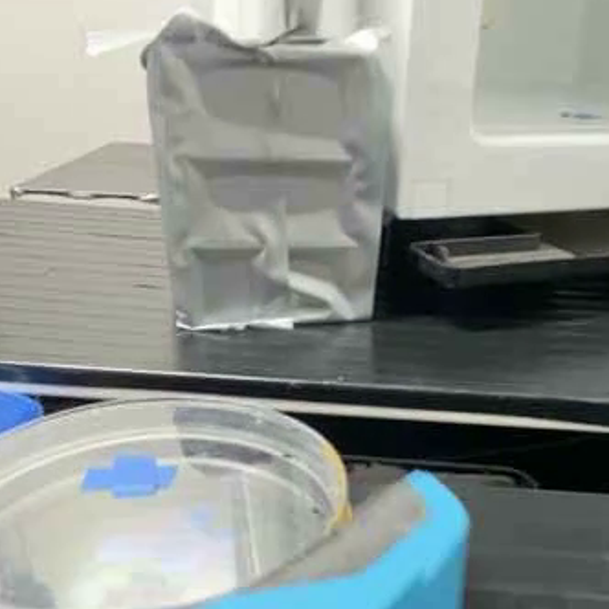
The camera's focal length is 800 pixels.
With the gripper opened to 5 in, will the support block fit between the fingers?
=> Yes
What's the distance to the support block from the camera position, in inches? Leave out the unit.
=> 12.7
